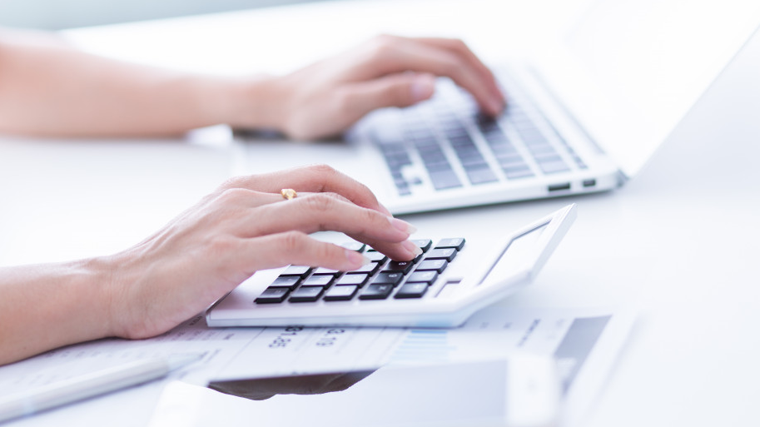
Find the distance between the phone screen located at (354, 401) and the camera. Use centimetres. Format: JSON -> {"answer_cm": 43.1}
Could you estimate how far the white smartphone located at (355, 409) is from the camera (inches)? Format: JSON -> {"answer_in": 16.8}
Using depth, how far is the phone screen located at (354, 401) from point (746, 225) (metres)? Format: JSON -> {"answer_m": 0.192}
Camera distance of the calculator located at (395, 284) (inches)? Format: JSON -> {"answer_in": 19.3}
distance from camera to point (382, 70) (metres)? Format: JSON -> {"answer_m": 0.680}
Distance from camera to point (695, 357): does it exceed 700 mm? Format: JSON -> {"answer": false}
